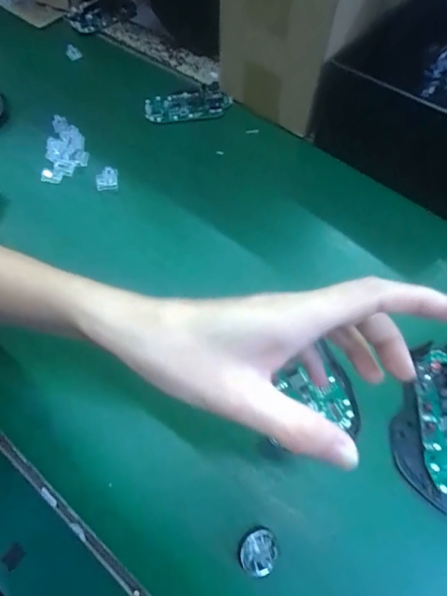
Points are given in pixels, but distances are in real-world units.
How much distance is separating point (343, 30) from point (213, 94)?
0.160 m

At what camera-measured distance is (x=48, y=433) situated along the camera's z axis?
302 mm

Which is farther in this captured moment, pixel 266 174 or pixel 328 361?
pixel 266 174

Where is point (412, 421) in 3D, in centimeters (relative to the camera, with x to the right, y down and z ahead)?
(13.7, 9.0, 26.5)

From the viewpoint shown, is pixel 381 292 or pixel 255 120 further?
pixel 255 120

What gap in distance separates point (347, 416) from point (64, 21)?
2.059 ft

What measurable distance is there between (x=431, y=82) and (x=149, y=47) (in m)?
0.353

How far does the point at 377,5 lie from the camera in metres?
0.338

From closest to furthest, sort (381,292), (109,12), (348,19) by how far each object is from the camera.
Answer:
(381,292)
(348,19)
(109,12)

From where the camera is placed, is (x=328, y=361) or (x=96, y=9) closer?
(x=328, y=361)

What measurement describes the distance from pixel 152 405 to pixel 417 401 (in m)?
0.201

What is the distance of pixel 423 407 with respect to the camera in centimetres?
26.3

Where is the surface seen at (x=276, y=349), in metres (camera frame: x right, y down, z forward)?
(0.022, 0.022, 0.154)

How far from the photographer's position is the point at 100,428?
30.1 cm

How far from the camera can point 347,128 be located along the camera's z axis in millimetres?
386

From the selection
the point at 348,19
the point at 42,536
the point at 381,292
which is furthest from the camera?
the point at 348,19

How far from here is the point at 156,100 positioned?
1.372 ft

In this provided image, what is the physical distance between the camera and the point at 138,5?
1.673ft

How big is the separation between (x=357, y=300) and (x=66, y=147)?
0.374 metres

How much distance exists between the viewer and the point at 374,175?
40.2cm

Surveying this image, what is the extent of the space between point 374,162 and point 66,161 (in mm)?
331

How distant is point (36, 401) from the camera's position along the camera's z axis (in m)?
0.301

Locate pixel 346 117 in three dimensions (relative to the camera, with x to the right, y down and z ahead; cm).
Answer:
(12.7, -18.6, 37.7)
